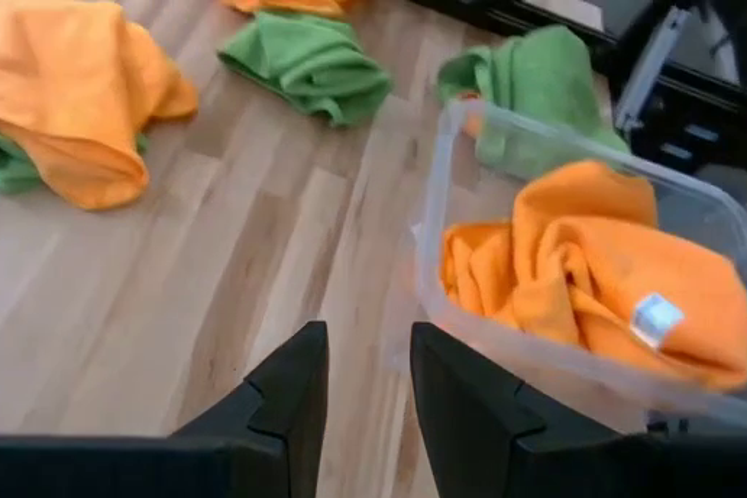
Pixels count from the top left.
Query: Please give the three-axis offset from the jaws to the green towel at (x=294, y=51). I need it in centimetres. Positive means right and down and forward.
Result: (-5.1, -9.8, 43.6)
Query: How far should I advance the hand so its fingertips are level with the bright orange microfiber cloth at (x=575, y=274)? I need it in centimetres.
Result: 21.2
Query: How far would the fingers have to move in a straight line to touch the white label at (x=657, y=316)? I need it in centimetres.
Result: 25.4
Query: can u tell if the bright orange microfiber cloth at (x=575, y=274) is left or right of gripper
Result: right
